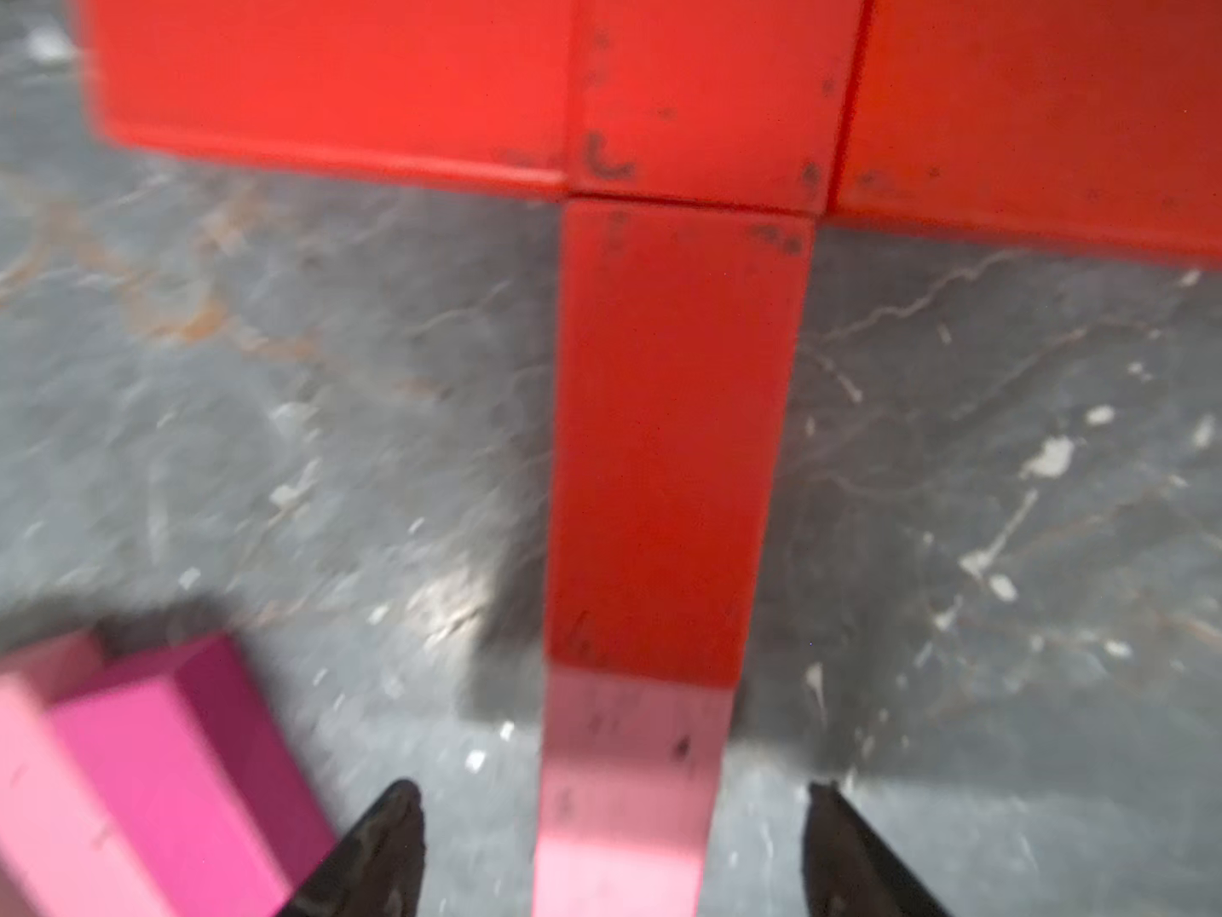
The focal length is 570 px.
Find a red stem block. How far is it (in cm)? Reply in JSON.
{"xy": [673, 430], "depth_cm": 7.6}
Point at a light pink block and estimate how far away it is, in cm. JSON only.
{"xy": [616, 858], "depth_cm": 9.9}
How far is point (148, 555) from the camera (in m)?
0.110
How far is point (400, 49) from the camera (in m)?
0.069
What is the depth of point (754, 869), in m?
0.114
